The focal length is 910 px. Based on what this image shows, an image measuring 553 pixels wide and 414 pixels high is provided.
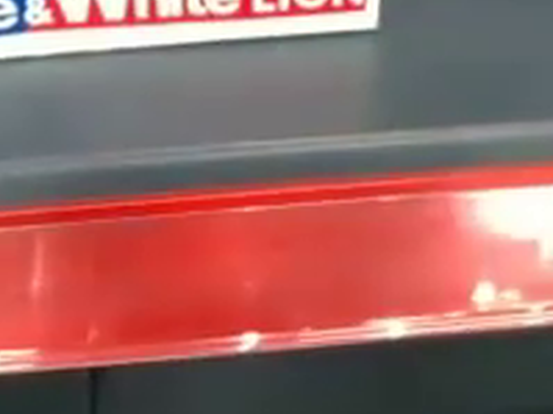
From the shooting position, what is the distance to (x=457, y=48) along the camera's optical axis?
0.261 meters

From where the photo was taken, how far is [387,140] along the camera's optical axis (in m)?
0.226

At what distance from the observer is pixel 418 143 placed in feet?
0.740

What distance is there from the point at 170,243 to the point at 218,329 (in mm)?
25

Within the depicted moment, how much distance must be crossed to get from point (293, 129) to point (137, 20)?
0.060 m

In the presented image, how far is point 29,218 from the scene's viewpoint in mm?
210

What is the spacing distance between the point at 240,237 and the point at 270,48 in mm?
68

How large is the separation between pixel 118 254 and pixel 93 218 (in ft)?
0.034

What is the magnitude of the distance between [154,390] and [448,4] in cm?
47.9

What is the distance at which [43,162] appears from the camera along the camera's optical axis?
21.5 centimetres

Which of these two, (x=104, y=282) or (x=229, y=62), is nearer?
(x=104, y=282)

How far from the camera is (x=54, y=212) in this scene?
0.211m

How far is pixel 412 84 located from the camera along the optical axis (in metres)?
0.245

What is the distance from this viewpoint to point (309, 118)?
233mm

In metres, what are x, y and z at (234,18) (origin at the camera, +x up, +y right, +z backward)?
(0.053, -0.012, -0.258)

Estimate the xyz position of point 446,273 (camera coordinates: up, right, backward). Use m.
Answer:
(-0.017, 0.041, -0.227)

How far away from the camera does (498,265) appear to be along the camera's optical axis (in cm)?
22.8

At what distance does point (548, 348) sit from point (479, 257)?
0.545 m

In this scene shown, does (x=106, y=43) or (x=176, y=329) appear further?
(x=106, y=43)

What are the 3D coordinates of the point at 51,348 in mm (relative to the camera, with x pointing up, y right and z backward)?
(-35, -55, -217)
